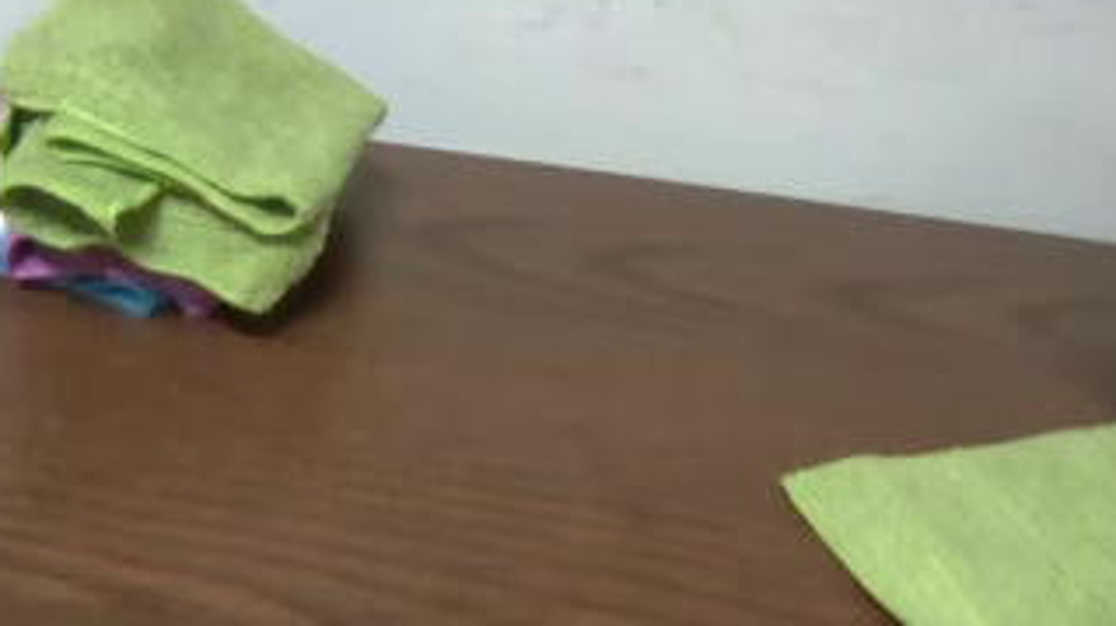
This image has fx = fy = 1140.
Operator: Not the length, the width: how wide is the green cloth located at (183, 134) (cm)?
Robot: 13.1 centimeters
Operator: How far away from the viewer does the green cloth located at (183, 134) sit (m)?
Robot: 0.406 meters
